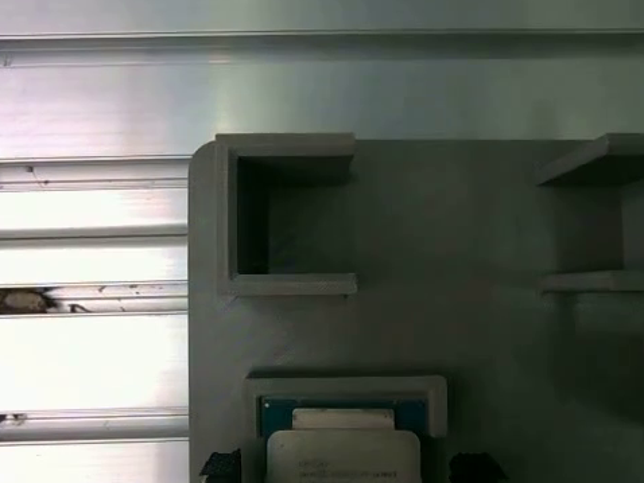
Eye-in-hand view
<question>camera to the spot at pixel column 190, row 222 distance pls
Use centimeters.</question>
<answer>16.4 centimeters</answer>
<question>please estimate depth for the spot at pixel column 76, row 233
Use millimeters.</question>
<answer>169 millimeters</answer>
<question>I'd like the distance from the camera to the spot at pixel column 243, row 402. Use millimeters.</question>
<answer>158 millimeters</answer>
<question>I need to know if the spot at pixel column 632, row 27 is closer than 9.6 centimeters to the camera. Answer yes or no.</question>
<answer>No</answer>
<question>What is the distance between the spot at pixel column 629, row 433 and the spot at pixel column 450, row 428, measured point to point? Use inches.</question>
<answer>2.2 inches</answer>
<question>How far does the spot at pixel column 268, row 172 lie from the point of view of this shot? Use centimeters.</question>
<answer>14.4 centimeters</answer>
